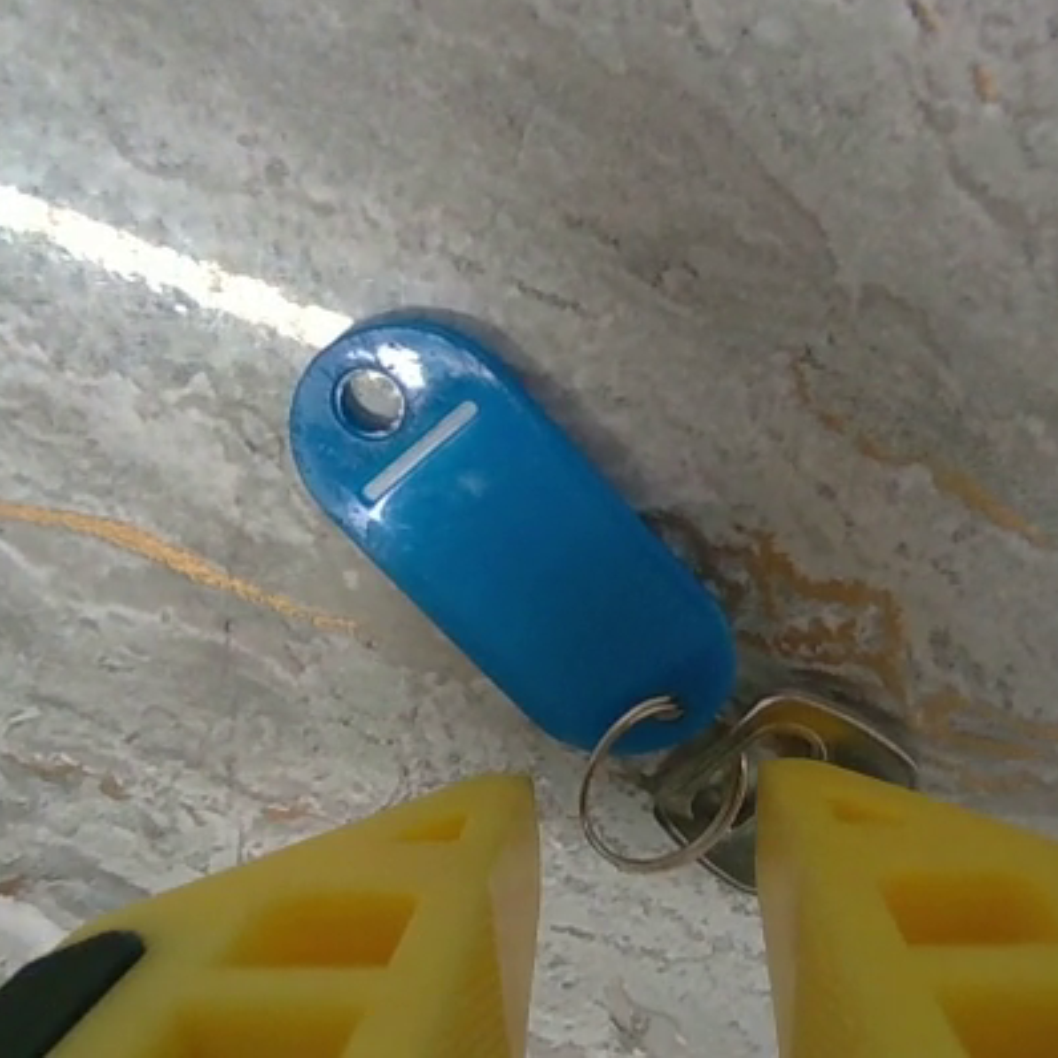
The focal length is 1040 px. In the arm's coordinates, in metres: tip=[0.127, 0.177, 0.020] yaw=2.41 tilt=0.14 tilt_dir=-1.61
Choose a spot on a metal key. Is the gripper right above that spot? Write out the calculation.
Metal key: pixel (822, 735)
Spot straight below the gripper: (650, 768)
Offset right in the picture ≈ 0.017 m
Offset up in the picture ≈ 0.002 m
Picture right, in the arm's axes = (cos(yaw), sin(yaw)) = (cos(2.41), sin(2.41)) = (-0.744, 0.668)
Picture up, in the arm's axes = (-sin(yaw), cos(yaw)) = (-0.668, -0.744)
Move = offset right · picture right + offset up · picture up = 0.017 · (-0.744, 0.668) + 0.002 · (-0.668, -0.744) = (-0.014, 0.010) m
New position = tip + move = (0.127, 0.177) + (-0.014, 0.010) = (0.113, 0.187) m
Length of the move = √((-0.014)² + 0.010²) = 0.017 m
Lined up (within 0.02 m)? 0.017 < 0.02, so yes
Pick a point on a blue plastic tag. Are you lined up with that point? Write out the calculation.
Blue plastic tag: pixel (514, 535)
Spot straight below the gripper: (650, 768)
Offset right in the picture ≈ -0.012 m
Offset up in the picture ≈ 0.024 m
Picture right, in the arm's axes = (cos(yaw), sin(yaw)) = (cos(2.41), sin(2.41)) = (-0.744, 0.668)
Picture up, in the arm's axes = (-sin(yaw), cos(yaw)) = (-0.668, -0.744)
Move = offset right · picture right + offset up · picture up = -0.012 · (-0.744, 0.668) + 0.024 · (-0.668, -0.744) = (-0.007, -0.026) m
New position = tip + move = (0.127, 0.177) + (-0.007, -0.026) = (0.120, 0.151) m
Length of the move = √((-0.007)² + (-0.026)²) = 0.027 m
Lined up (within 0.02 m)? 0.027 ≥ 0.02, so no
